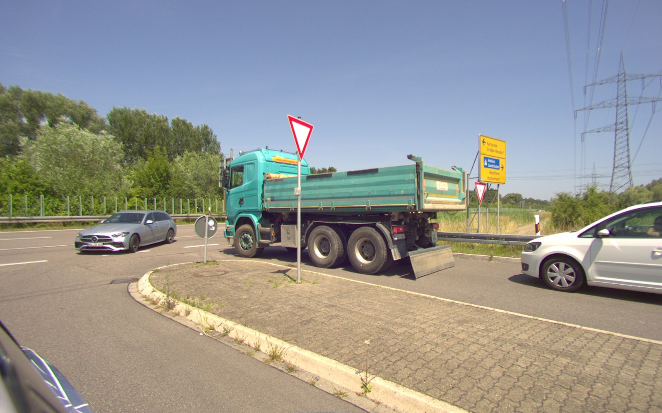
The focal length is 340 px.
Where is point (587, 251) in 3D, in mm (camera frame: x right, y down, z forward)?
(4430, 758, 5830)

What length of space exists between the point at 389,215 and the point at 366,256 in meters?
1.52

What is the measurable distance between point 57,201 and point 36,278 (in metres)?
18.6

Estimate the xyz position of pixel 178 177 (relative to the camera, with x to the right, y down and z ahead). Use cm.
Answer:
(-1285, -235, 3009)

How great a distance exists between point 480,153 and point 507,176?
85.7 inches

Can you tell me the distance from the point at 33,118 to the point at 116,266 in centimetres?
5787

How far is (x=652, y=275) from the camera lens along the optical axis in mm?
5242

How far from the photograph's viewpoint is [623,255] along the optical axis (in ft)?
17.9

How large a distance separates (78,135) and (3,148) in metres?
33.6

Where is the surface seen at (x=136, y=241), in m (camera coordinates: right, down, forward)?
(-6.88, 1.28, 12.46)

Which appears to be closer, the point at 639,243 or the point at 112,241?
the point at 639,243

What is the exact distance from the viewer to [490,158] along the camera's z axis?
12.1 meters

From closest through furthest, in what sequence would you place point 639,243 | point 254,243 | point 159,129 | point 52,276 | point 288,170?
point 639,243 → point 52,276 → point 254,243 → point 288,170 → point 159,129

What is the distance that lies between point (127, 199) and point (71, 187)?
4.05 meters

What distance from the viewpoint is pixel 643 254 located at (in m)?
5.29

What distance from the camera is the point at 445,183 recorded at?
8018 mm

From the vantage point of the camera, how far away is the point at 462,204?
8.65m

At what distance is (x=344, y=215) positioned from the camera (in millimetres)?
9033

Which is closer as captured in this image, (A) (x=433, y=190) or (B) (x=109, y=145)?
(A) (x=433, y=190)

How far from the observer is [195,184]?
31.5 meters

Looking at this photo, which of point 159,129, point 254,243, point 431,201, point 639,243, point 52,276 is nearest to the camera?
point 639,243

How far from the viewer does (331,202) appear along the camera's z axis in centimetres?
858

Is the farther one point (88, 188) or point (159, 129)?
point (159, 129)
